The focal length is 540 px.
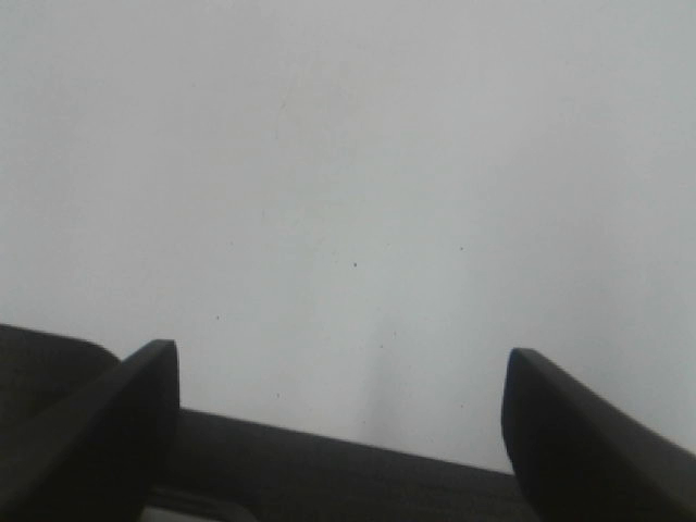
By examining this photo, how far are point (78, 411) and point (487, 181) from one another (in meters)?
0.293

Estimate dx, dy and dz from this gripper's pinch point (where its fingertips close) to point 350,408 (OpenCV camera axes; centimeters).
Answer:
(0.1, 6.0, 17.8)

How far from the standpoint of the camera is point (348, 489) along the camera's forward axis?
0.279 meters

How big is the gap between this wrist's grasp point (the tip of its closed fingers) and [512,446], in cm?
3.8

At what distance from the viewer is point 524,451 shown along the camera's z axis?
4.48 inches

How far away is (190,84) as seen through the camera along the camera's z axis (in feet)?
1.141

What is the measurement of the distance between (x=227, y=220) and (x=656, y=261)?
0.843ft

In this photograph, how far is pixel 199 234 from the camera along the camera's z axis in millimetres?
323

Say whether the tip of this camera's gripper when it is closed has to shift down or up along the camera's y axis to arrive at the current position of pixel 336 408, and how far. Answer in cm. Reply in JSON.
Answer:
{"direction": "down", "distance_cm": 6.0}

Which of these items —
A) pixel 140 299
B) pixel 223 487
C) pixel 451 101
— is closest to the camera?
pixel 223 487

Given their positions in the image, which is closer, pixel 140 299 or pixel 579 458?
pixel 579 458

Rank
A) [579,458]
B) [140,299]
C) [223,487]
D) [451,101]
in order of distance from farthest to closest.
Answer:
[451,101], [140,299], [223,487], [579,458]

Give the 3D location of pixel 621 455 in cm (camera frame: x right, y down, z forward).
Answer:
(4.2, 3.3, 8.4)

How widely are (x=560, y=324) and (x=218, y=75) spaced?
25.9cm

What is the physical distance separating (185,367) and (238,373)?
3.0 centimetres

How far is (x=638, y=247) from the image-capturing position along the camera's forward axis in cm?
32.9

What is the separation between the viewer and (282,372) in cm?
30.3

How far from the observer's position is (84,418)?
0.079 meters

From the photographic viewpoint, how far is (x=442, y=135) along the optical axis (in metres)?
0.345

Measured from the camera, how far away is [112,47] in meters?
0.352

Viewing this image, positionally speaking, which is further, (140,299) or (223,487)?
(140,299)

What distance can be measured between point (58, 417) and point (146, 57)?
1.048 ft

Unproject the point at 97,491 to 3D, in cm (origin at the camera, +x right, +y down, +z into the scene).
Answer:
(-3.4, 3.4, 7.5)

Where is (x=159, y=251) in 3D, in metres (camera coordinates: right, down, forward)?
(-0.111, 0.006, 0.320)

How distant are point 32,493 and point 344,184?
28.4 centimetres

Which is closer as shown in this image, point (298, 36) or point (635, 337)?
point (635, 337)

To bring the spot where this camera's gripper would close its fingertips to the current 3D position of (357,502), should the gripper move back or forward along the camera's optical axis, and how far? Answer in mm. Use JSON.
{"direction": "forward", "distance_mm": 157}
